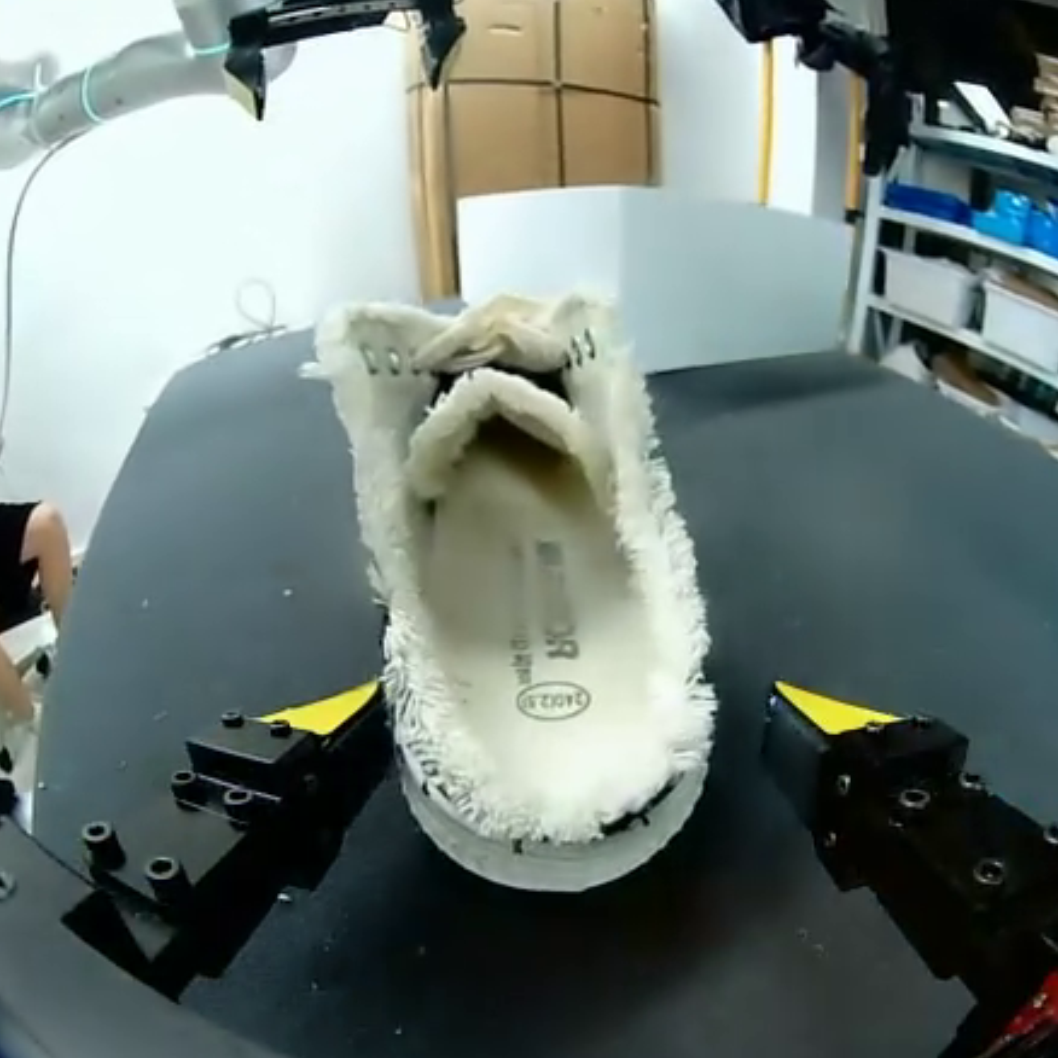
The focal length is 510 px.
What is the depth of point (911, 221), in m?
1.54
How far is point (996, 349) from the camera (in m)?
1.40
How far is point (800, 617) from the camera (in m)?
0.17
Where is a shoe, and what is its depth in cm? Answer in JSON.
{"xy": [532, 595], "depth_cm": 12.9}
